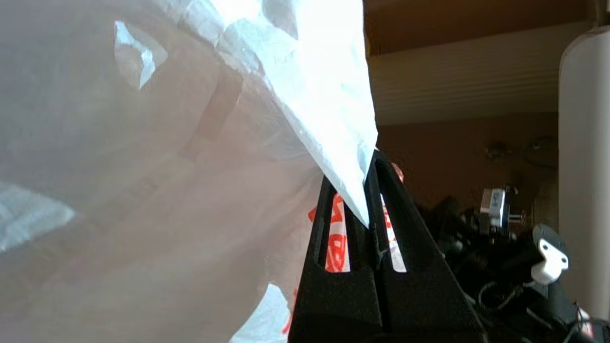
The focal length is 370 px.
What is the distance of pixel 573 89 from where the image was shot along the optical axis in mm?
433

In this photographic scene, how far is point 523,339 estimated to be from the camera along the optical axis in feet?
1.472

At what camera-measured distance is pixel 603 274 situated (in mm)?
556

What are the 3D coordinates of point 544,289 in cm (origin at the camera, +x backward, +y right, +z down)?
(-42.8, 28.5, 14.1)

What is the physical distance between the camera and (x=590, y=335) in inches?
17.33

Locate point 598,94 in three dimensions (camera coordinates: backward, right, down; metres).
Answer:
(-0.421, 0.344, -0.091)

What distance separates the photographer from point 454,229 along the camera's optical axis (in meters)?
0.457

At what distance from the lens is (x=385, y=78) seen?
739mm

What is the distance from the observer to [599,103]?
425mm

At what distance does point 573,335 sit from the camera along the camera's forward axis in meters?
0.433

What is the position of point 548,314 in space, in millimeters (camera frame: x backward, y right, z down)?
(-429, 291, 171)

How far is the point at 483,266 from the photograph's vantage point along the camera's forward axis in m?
0.444
